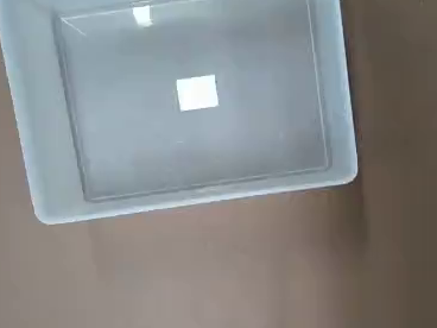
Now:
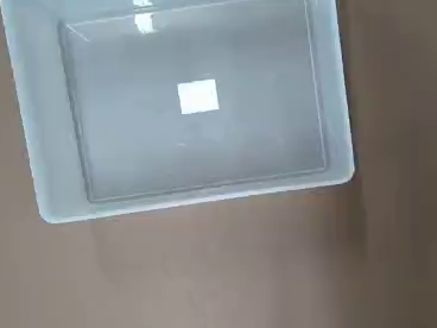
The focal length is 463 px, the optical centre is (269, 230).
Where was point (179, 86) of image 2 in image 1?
[178, 81]
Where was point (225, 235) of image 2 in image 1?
[225, 235]
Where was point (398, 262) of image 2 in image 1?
[401, 262]
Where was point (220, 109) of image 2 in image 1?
[219, 106]
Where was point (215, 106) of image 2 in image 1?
[214, 103]
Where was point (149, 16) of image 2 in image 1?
[147, 9]
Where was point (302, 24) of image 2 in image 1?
[304, 18]
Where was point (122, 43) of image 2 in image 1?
[119, 37]
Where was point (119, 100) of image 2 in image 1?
[116, 96]
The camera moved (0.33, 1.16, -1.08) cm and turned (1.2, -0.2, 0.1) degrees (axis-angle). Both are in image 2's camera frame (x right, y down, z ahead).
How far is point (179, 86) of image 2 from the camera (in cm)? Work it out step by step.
In image 1: (178, 81)
Lens distortion: small
Corrected for the turn = (178, 81) rotated by (-1.2, 0.2, -0.1) degrees = (180, 92)
Disparity in y = 92 - 86 = 6 px, too small to triangulate
Depth: about 55.2 cm
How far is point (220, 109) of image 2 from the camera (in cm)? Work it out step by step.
In image 1: (219, 106)
Lens distortion: small
Corrected for the turn = (219, 106) rotated by (-1.2, 0.2, -0.1) degrees = (221, 116)
Disparity in y = 116 - 109 = 7 px, too small to triangulate
Depth: about 55.5 cm
